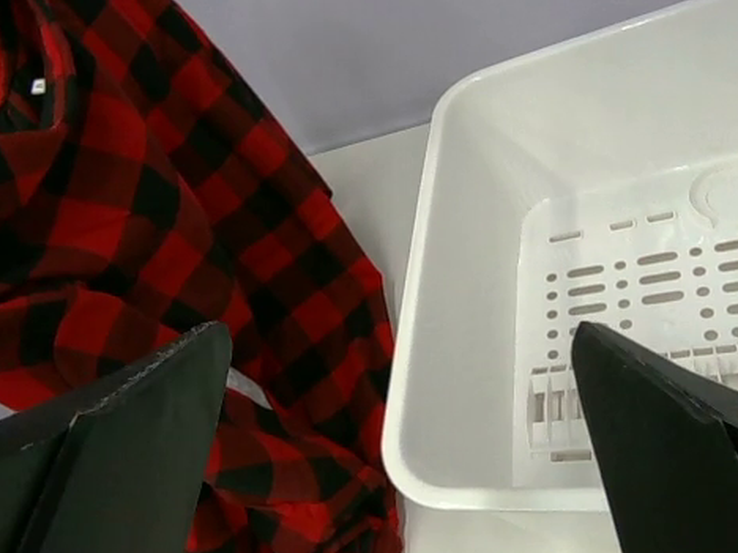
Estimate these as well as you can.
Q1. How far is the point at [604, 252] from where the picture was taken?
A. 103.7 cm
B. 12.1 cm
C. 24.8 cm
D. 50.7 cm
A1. D.

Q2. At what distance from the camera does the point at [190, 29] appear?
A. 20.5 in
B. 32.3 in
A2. A.

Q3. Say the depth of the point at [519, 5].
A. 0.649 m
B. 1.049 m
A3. A.

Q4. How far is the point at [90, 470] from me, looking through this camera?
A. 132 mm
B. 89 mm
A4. B.

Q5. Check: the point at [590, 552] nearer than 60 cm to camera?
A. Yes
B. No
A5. A.

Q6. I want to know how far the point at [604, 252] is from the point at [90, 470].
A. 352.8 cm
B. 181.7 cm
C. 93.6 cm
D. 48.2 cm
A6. D.

